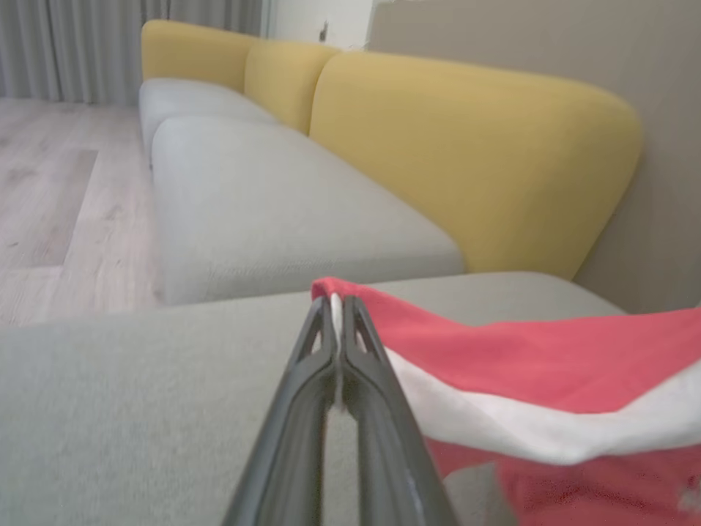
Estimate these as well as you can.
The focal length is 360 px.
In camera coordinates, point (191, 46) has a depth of 2.250 metres.
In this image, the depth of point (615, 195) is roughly 0.772 metres.
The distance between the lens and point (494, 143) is 0.742 metres.
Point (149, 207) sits 1.383 metres from the camera.
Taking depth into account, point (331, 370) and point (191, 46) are 2.777 metres apart.
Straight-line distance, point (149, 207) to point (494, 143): 1.266 metres.
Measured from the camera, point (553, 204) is 0.697 metres away.
